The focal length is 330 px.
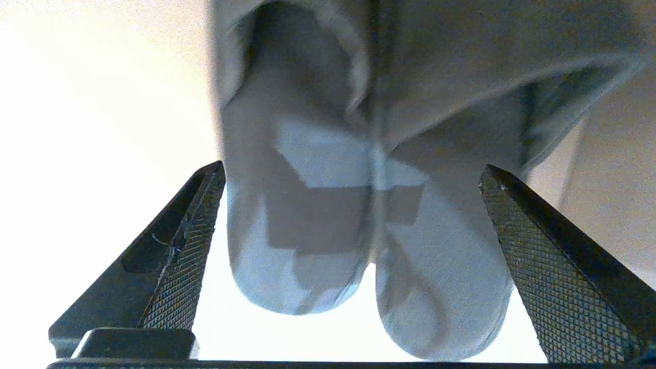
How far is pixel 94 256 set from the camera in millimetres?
251

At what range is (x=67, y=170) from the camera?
0.241 metres

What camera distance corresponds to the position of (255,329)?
266 millimetres

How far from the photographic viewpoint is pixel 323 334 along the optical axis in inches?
10.64

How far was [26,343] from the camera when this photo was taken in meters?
0.255

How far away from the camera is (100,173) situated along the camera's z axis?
0.241 m

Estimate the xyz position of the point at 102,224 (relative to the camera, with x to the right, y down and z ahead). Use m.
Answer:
(-0.169, 0.030, 0.248)

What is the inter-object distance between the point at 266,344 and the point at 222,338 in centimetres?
3.6

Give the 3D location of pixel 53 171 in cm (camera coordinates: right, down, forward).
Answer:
(-20.1, -0.9, 24.1)

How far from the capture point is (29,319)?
9.97 inches

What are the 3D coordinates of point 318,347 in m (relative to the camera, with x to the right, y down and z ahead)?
(-0.008, 0.135, 0.272)

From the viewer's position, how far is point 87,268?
25.2 cm

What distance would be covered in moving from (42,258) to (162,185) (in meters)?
0.112

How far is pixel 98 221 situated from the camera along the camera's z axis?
24.8 centimetres
